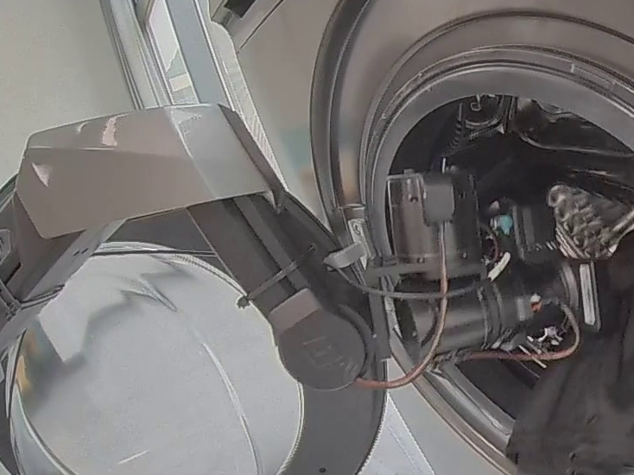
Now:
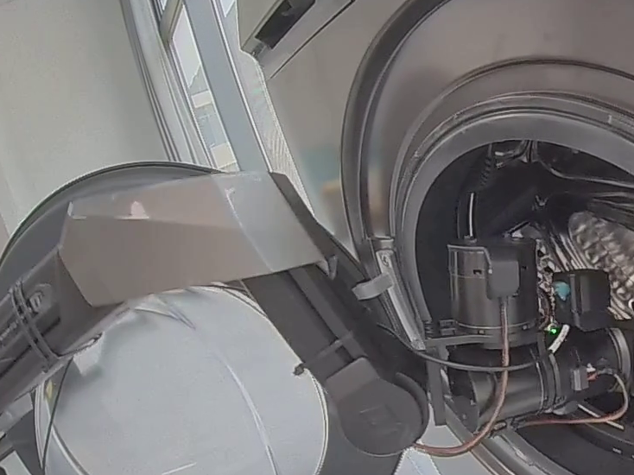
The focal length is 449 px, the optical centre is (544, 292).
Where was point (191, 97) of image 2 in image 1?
[169, 80]
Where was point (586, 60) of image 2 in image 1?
[549, 10]
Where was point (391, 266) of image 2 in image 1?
[363, 234]
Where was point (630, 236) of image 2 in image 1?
[607, 205]
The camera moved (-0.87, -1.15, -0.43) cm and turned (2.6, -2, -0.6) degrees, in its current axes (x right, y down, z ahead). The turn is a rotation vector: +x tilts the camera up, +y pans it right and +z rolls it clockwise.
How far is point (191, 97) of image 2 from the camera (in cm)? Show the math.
Match in image 1: (169, 80)
Lens distortion: too large to triangulate
Depth ≈ 238.6 cm
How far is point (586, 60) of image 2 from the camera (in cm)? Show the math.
Match in image 1: (549, 10)
Lens distortion: too large to triangulate
Depth ≈ 18.6 cm
